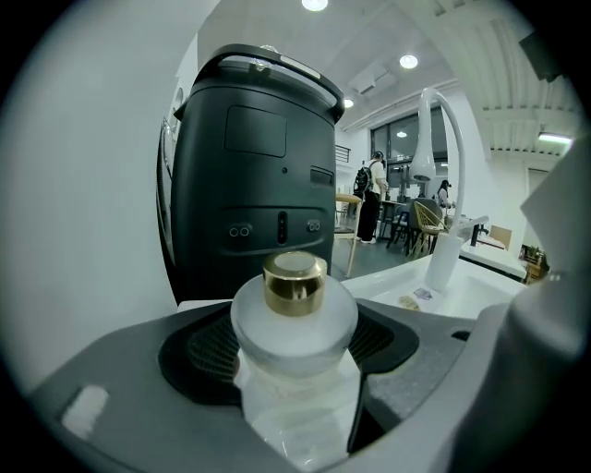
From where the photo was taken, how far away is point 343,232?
1043 mm

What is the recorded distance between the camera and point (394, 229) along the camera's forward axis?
219.1cm

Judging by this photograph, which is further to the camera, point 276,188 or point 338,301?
point 276,188

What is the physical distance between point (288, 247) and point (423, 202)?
1822 millimetres

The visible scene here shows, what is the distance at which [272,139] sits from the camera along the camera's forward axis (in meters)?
0.30

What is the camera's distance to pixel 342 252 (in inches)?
67.28

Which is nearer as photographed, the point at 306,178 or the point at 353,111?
the point at 306,178

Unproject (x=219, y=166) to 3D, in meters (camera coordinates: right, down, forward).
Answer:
(-0.164, -0.147, 0.266)

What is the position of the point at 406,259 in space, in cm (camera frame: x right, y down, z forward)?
(158.9, 35.5, 165.0)

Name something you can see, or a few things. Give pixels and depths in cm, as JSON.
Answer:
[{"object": "frosted bottle", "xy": [295, 323], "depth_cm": 5.6}]

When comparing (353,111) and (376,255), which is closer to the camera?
(376,255)

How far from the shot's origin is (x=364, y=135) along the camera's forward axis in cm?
494.7

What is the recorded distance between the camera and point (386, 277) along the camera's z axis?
8.34 inches

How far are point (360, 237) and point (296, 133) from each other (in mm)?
2257

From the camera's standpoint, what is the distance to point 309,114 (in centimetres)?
34.2

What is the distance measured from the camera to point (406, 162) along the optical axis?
150.02 inches

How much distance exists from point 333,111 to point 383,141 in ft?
20.66

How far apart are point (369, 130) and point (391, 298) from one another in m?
7.16
